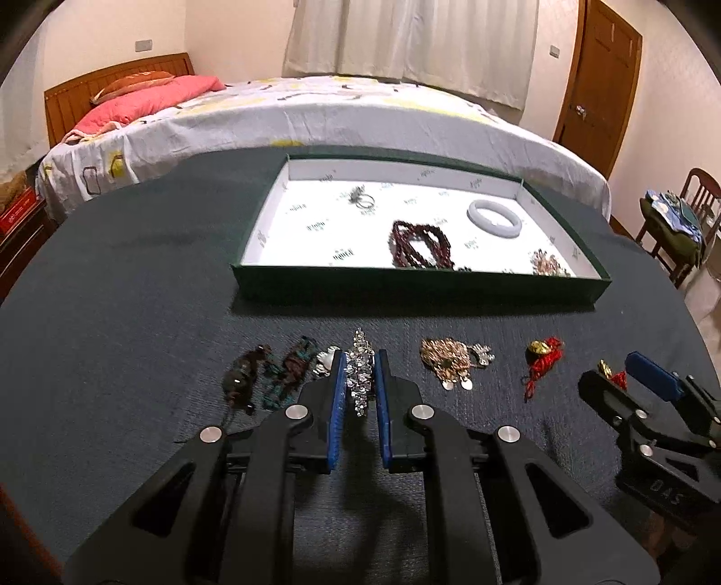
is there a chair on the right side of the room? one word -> Yes
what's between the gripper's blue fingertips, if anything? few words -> sparkly silver jewelry piece
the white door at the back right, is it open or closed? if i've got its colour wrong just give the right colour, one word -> Brown
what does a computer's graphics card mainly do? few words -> renders images for display
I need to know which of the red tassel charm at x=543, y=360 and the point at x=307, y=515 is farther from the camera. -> It's the red tassel charm at x=543, y=360.
